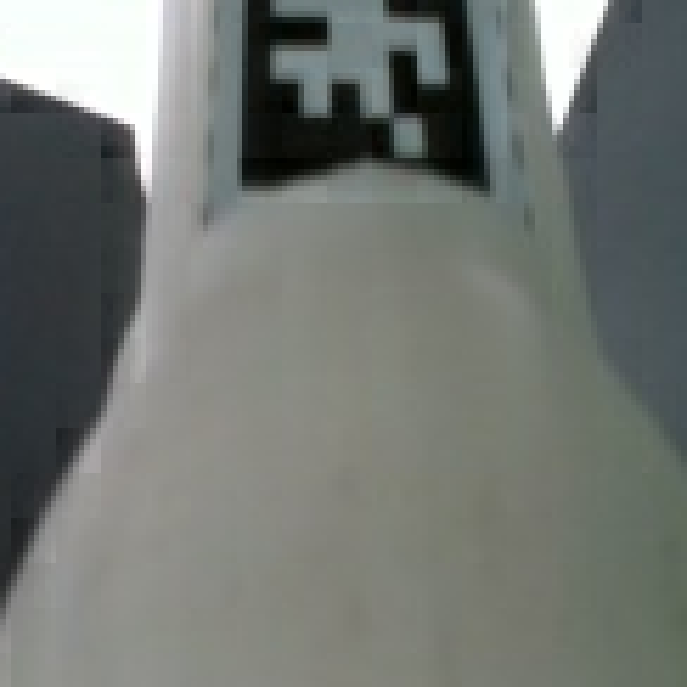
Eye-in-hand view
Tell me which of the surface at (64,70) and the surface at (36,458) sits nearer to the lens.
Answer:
Comparing the surface at (64,70) with the surface at (36,458), the nearer to the camera is the surface at (64,70).
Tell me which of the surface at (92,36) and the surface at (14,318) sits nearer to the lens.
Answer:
Comparing the surface at (92,36) with the surface at (14,318), the nearer to the camera is the surface at (92,36).
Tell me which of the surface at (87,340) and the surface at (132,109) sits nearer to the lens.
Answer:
Comparing the surface at (87,340) with the surface at (132,109), the nearer to the camera is the surface at (132,109).
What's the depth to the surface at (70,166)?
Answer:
Seen from the camera, the surface at (70,166) lies at a depth of 22 cm.
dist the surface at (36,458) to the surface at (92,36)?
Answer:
The distance of the surface at (36,458) from the surface at (92,36) is about 12 cm.
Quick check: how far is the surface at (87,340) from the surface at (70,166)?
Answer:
Going straight from the surface at (87,340) to the surface at (70,166) covers 4 cm.
